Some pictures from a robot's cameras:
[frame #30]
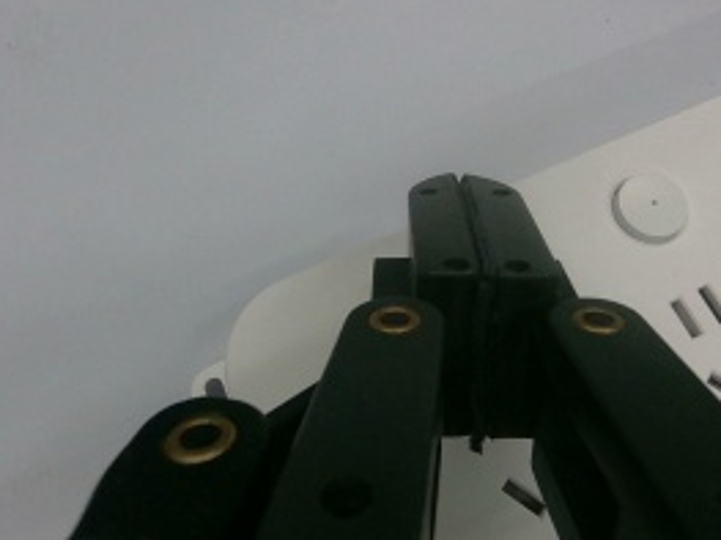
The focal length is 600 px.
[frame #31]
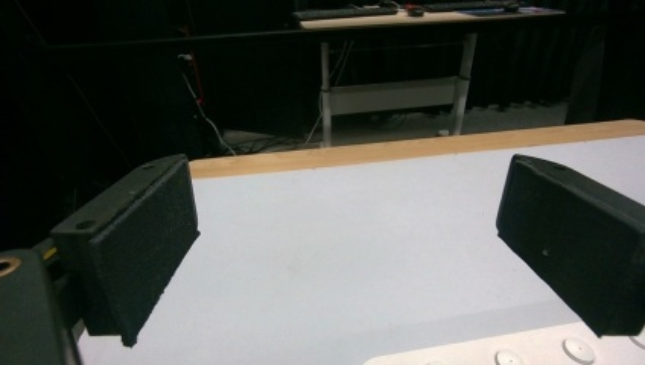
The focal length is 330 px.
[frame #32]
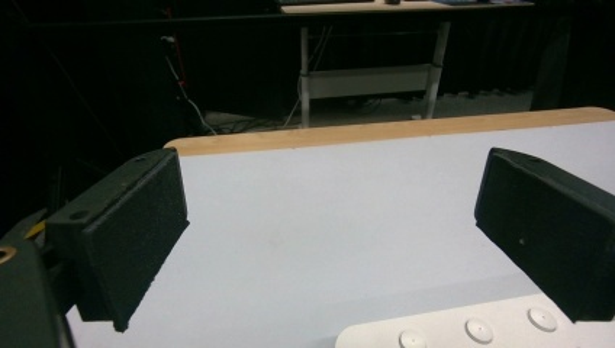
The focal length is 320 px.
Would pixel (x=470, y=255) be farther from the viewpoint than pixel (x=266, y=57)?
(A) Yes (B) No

(B) No

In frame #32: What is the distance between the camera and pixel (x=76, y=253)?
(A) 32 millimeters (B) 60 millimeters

(B) 60 millimeters

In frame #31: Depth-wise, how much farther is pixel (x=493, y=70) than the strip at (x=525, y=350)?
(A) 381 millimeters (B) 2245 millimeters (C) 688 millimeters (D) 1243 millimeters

(B) 2245 millimeters

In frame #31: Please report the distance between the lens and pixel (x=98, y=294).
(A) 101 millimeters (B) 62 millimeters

(B) 62 millimeters

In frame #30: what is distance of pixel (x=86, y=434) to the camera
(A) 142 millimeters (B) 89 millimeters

(A) 142 millimeters

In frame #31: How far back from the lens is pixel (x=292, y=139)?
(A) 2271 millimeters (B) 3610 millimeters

(A) 2271 millimeters

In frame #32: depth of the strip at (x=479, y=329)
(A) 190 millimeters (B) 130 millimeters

(A) 190 millimeters

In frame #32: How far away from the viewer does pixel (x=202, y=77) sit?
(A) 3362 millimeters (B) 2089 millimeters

(B) 2089 millimeters

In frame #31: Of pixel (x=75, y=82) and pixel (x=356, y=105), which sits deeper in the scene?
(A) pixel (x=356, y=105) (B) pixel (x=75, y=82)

(A) pixel (x=356, y=105)

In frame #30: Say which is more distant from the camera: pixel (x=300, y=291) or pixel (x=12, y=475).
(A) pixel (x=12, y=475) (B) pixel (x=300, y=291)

(A) pixel (x=12, y=475)

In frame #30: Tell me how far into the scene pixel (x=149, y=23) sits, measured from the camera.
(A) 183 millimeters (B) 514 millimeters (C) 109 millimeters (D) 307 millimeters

(A) 183 millimeters

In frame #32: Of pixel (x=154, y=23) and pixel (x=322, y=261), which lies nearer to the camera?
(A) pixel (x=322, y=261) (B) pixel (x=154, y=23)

(A) pixel (x=322, y=261)

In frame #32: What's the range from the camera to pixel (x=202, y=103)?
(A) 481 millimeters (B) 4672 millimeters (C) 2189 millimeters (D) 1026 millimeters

(C) 2189 millimeters

